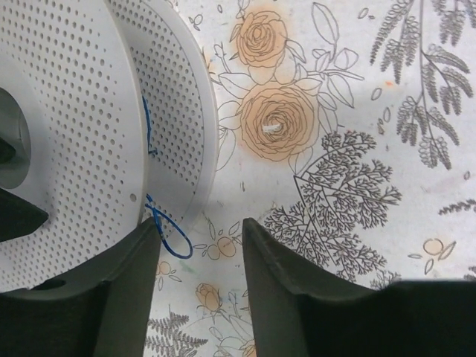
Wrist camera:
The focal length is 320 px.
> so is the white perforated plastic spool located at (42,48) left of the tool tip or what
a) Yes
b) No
a) Yes
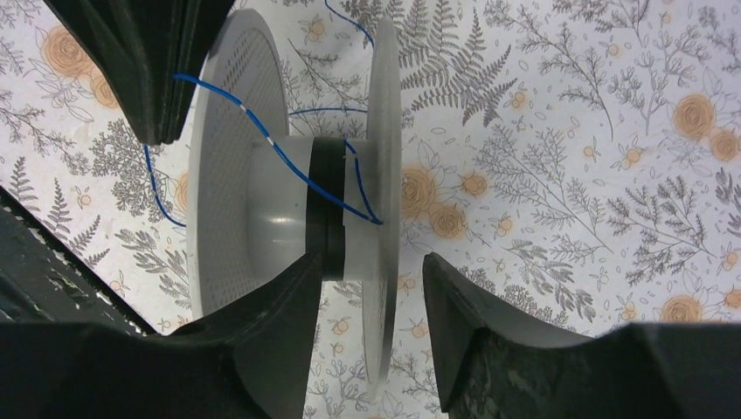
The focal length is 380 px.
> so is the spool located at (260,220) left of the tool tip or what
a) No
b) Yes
b) Yes
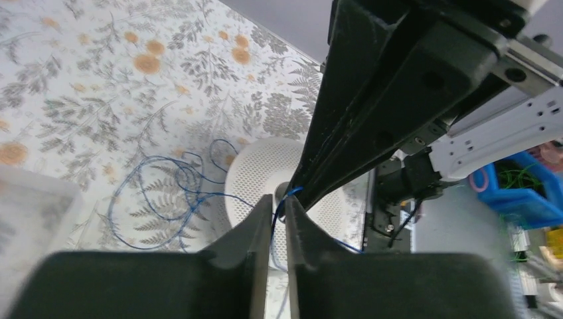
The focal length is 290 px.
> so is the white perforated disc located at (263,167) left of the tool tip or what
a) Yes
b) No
a) Yes
